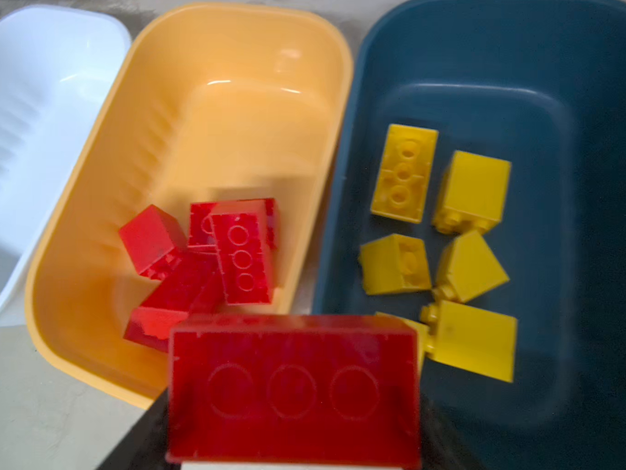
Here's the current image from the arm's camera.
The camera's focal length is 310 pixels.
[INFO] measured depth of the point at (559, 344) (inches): 8
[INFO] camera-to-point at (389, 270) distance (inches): 8
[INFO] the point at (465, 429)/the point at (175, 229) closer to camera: point at (465, 429)
